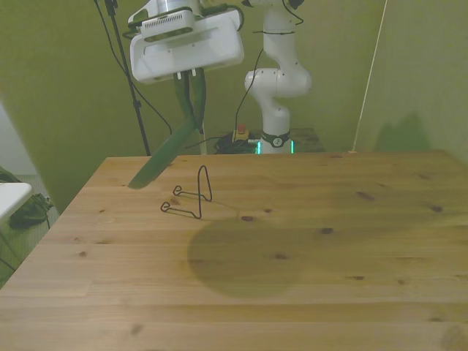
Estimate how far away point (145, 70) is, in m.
0.497
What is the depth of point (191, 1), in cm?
45.4
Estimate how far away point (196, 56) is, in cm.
47.1
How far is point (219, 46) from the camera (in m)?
0.459
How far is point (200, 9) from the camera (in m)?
0.467
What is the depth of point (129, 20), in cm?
48.1
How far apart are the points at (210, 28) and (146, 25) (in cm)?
11.1
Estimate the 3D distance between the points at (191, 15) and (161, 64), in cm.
9.4
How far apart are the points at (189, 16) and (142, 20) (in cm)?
7.9
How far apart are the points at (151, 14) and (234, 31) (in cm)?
14.0
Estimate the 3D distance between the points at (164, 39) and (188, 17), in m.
0.054
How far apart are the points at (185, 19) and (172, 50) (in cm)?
5.3
